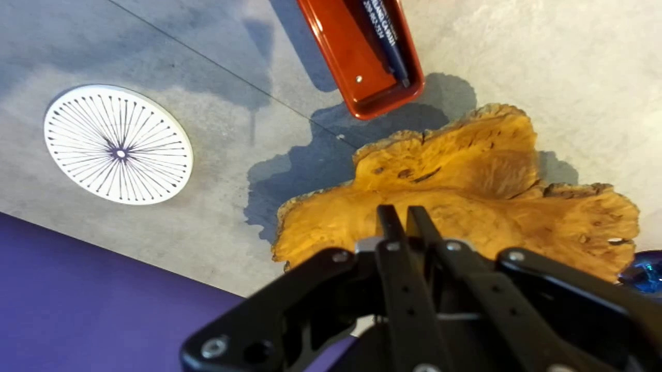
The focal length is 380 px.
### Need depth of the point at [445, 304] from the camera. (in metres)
Close to 0.124 metres.

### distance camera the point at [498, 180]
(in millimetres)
Maybe 287 millimetres.

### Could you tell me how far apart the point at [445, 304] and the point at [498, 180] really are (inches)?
7.5 inches or so.

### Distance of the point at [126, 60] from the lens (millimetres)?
The point at [126, 60] sits about 252 millimetres away.

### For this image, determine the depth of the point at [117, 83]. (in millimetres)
The depth is 261 millimetres.

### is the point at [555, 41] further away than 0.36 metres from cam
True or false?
false

